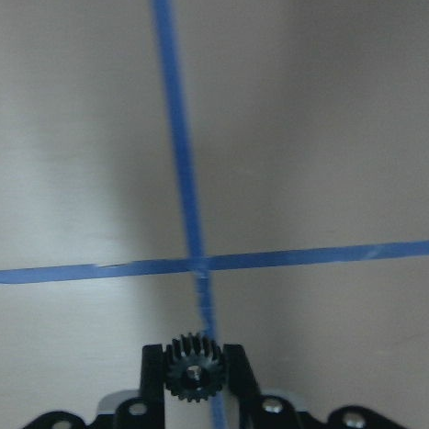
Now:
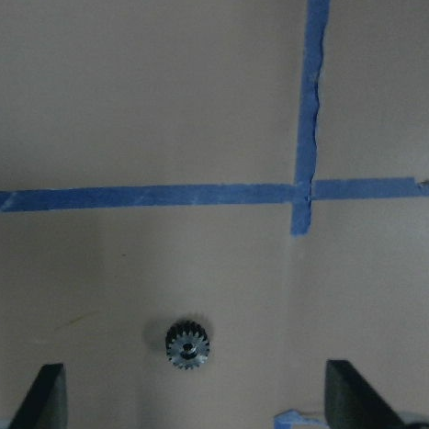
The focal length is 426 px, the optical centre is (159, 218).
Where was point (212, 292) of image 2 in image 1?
out of view
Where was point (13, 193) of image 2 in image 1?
[377, 245]
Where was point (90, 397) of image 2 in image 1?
[406, 393]
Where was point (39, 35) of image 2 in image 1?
[415, 127]
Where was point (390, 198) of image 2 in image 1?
out of view
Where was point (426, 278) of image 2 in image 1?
out of view
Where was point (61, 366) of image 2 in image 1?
on the gripper
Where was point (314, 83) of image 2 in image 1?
out of view
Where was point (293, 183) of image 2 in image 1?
out of view
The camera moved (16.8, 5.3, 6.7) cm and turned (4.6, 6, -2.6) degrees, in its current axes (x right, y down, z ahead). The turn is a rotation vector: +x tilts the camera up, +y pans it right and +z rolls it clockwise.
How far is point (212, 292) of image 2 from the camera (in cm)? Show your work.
Match in image 1: out of view, so can't triangulate
Estimated depth ≈ 21.5 cm
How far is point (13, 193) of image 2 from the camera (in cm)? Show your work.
Match in image 1: (377, 245)
Lens distortion: small
Without the rotation = (377, 245) rotated by (-4.6, -6, 2.6) degrees = (323, 286)
Disparity in x = 323 - 13 = 310 px
Pixels from centre = 323 - 159 = 164 px
Depth = (focal length · move right - pixels from centre · move ahead) / disparity = (426 · 16.8 - 164 · 6.7) / 310 = (7156.8 - 1098.8) / 310 = 6058 / 310 = 19.5 cm
